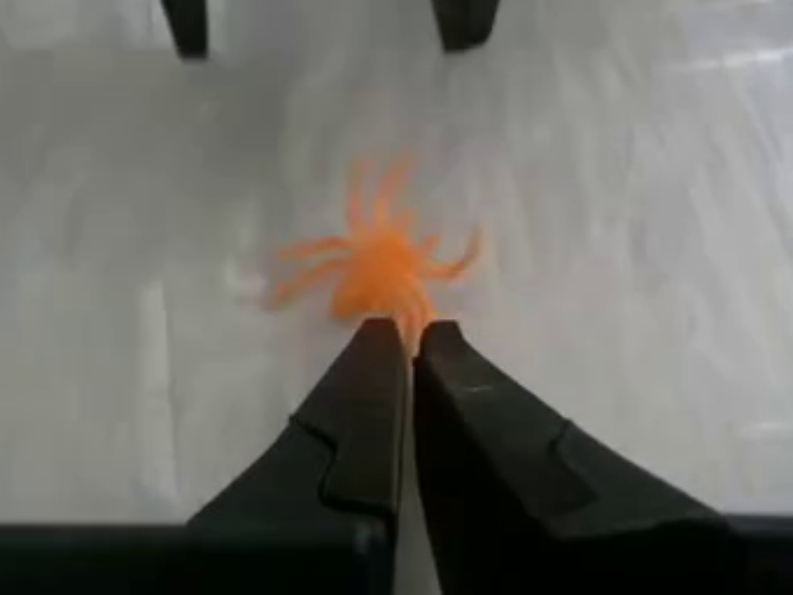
**Question:** What's the offset between my fingertips and the small orange spider decoration near 386,267, per axis of my own frame (metres)?
**Answer:** left by 0.006 metres, up by 0.016 metres and forward by 0.001 metres

